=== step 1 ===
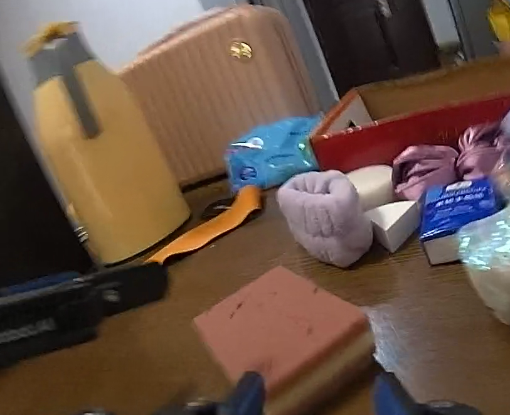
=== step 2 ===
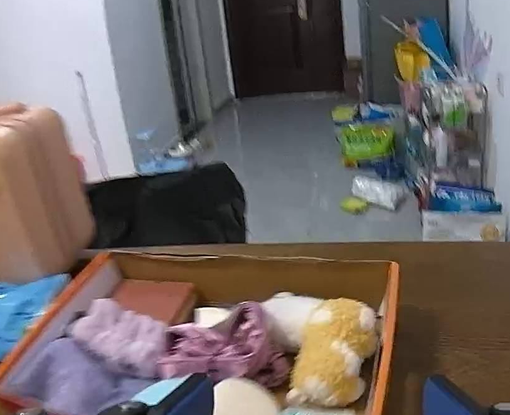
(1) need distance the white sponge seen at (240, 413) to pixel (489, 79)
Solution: about 71.6 in
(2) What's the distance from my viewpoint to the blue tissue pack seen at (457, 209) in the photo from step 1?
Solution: about 11.4 in
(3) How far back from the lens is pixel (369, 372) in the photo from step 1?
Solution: about 8.9 in
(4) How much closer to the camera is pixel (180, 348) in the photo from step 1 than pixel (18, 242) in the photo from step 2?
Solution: 8.0 in
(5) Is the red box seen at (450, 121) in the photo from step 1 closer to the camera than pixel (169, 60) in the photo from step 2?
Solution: yes
